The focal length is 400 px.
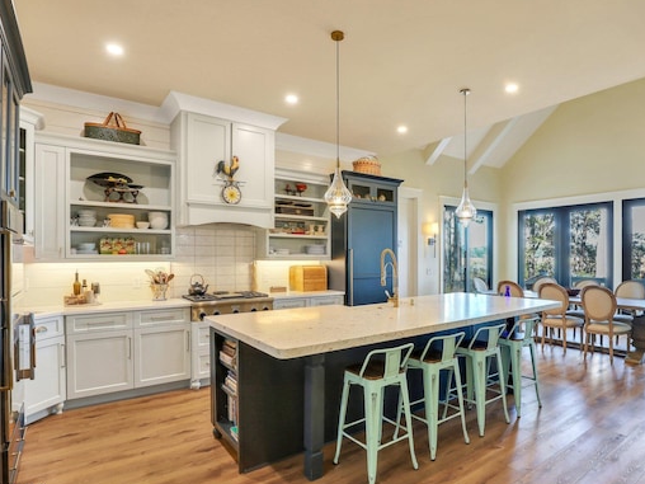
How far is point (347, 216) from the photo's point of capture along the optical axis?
17.1 feet

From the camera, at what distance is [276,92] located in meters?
3.90

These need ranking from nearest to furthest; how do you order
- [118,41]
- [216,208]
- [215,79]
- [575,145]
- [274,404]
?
[274,404] < [118,41] < [215,79] < [216,208] < [575,145]

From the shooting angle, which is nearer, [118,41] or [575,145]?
[118,41]

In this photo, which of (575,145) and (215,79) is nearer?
(215,79)

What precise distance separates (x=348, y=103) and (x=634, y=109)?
546 cm

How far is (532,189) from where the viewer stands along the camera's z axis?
7.93 meters

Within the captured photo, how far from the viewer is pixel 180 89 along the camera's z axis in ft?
12.7

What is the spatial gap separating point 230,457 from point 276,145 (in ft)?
12.4

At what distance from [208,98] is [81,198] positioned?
157 cm

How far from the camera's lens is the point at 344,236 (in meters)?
5.21

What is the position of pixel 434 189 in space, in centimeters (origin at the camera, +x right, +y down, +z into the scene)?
(211, -97, 724)

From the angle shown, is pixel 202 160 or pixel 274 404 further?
pixel 202 160

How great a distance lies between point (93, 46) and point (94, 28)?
28 cm

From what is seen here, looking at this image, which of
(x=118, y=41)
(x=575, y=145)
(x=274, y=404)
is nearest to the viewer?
(x=274, y=404)

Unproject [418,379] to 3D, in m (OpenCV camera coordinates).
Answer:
(0.79, 1.12, 3.18)

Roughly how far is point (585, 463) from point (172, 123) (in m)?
4.74

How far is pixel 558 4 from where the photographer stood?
2401 mm

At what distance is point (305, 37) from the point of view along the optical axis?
2909 millimetres

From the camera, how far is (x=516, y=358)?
313 cm

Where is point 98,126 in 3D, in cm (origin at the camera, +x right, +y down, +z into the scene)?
(-209, -109, 392)

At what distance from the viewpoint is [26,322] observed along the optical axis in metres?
2.47

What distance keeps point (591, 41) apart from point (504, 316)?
7.01 ft
